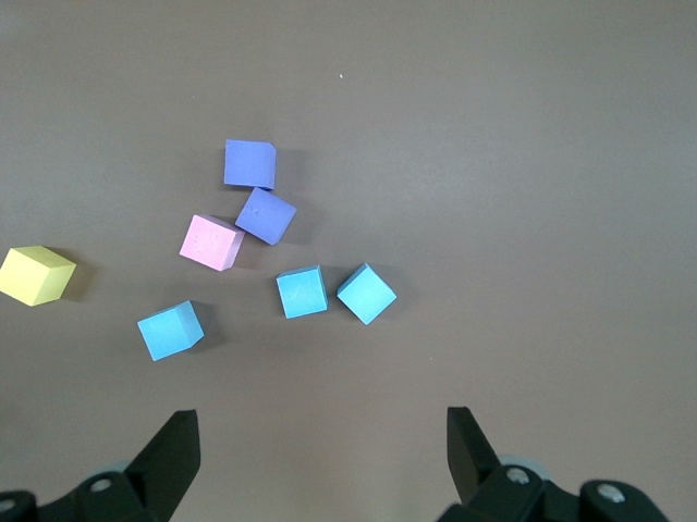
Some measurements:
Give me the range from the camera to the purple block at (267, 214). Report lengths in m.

0.581 metres

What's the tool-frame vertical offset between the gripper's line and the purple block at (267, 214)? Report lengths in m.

up 0.077 metres

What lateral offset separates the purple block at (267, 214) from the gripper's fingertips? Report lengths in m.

left 0.101 metres

